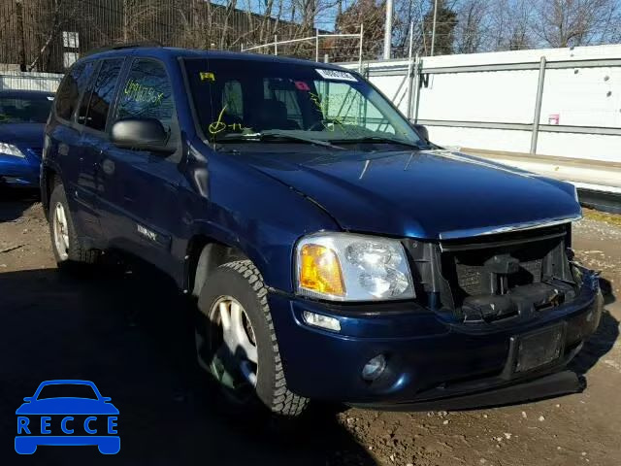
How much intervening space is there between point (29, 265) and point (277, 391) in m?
4.10

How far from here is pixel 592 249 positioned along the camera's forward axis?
23.0 ft

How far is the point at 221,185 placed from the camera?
3.07 metres

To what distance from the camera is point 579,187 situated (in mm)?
9000

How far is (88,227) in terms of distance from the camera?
478cm

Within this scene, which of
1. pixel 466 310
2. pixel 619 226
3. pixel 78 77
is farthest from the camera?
pixel 619 226

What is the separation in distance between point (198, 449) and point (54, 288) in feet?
9.40

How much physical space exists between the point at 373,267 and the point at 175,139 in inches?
61.8

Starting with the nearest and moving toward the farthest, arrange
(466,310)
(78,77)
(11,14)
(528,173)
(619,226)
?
(466,310)
(528,173)
(78,77)
(619,226)
(11,14)

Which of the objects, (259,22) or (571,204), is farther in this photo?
(259,22)

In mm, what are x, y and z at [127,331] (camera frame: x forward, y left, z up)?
(4352, 1301, -701)

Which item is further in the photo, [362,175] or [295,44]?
[295,44]

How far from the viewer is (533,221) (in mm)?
2857

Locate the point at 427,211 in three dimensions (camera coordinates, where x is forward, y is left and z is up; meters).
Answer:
(2.64, -0.51, 0.09)

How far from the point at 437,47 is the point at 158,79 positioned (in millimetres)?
25956

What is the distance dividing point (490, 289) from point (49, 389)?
248cm

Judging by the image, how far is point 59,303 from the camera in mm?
4887

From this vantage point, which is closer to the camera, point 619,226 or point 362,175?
point 362,175

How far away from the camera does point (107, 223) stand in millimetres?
4359

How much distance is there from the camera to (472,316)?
262 cm

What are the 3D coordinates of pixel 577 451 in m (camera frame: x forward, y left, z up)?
(3.11, -1.36, -1.11)

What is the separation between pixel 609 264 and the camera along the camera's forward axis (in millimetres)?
6445

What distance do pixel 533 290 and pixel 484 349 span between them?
1.66 feet
